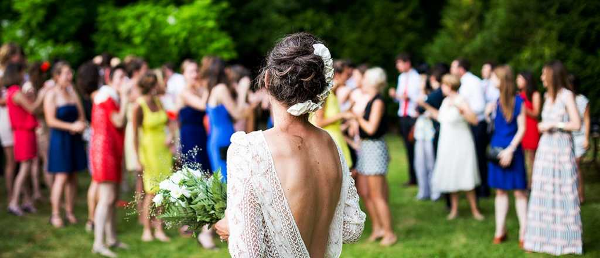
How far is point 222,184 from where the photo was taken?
338 cm

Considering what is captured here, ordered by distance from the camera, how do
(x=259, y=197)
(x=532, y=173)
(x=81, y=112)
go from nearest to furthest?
(x=259, y=197)
(x=532, y=173)
(x=81, y=112)

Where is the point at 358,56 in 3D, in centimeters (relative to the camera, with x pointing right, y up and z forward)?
(188, 233, 2070)

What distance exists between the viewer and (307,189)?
9.23 ft

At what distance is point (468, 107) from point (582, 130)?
181cm

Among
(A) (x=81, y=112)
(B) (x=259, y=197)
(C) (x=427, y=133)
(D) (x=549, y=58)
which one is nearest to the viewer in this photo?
(B) (x=259, y=197)

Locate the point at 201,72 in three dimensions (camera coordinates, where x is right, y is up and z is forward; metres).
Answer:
(-1.14, 0.66, 7.46)

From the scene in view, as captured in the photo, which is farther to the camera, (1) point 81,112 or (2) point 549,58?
(2) point 549,58

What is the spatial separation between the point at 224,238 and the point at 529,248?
14.7ft

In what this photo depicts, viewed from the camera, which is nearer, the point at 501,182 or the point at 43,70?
the point at 501,182

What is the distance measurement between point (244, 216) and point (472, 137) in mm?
6147

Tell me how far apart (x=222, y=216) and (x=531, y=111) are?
18.9 ft

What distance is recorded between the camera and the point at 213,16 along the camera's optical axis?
61.3 ft

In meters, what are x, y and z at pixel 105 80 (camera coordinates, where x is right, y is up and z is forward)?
(-3.01, 0.75, 9.91)

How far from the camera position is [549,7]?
13531 millimetres

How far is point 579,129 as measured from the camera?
6312 mm

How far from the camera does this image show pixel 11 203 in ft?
28.4

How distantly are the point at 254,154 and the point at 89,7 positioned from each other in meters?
18.5

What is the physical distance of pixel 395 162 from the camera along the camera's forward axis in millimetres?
13586

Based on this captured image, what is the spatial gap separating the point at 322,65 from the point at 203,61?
5.43 meters

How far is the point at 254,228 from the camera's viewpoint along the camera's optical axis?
273 centimetres

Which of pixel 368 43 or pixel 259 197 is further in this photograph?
pixel 368 43

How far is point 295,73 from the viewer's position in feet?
9.04
